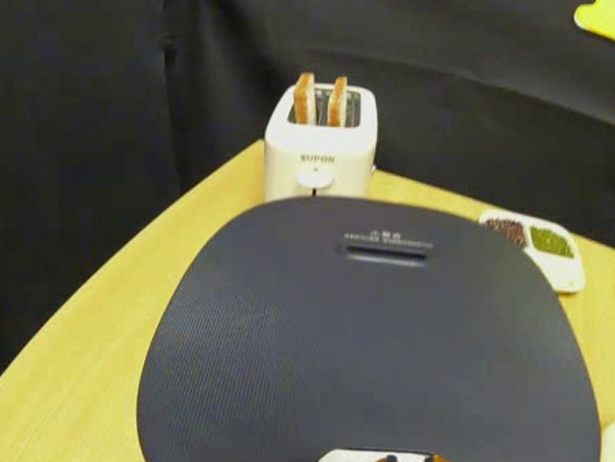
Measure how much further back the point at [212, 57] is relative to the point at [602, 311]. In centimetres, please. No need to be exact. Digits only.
33
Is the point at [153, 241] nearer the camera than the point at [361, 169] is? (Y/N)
N
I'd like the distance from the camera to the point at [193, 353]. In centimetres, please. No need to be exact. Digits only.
18
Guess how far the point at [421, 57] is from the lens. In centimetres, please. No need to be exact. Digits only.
63
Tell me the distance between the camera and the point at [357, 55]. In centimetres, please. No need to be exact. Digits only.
66
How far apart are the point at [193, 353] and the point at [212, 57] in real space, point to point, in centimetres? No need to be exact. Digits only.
74
